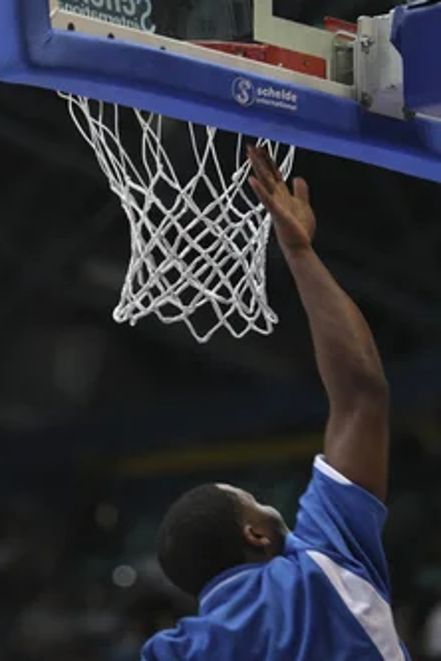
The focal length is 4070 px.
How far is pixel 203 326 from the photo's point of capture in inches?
1022

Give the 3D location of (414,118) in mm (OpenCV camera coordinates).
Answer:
(431, -473, 9070)

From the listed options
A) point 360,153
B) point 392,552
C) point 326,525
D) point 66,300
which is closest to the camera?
point 326,525

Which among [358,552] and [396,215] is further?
[396,215]

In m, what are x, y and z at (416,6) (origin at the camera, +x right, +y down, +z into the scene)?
(0.43, -0.71, 8.92)

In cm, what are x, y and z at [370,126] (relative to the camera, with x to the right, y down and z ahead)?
(33, -45, 888)

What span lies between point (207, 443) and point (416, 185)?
14.1 ft

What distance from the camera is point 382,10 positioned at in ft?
29.8

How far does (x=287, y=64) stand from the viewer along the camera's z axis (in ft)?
28.7

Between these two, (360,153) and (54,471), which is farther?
(54,471)

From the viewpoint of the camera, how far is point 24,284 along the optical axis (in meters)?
27.6

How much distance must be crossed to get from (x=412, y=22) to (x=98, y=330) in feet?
65.9

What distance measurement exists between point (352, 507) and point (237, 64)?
139 centimetres

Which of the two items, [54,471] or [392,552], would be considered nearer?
[392,552]

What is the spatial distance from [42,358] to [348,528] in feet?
71.1

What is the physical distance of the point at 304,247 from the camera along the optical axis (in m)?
7.97

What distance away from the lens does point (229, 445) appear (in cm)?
2755

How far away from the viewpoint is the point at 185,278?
8.93 metres

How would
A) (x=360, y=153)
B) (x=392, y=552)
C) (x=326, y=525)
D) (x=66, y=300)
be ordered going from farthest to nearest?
(x=66, y=300), (x=392, y=552), (x=360, y=153), (x=326, y=525)

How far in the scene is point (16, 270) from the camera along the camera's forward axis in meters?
27.7

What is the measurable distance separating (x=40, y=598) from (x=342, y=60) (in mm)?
17244

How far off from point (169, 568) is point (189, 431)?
20646mm

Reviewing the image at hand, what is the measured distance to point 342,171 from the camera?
23.7 m
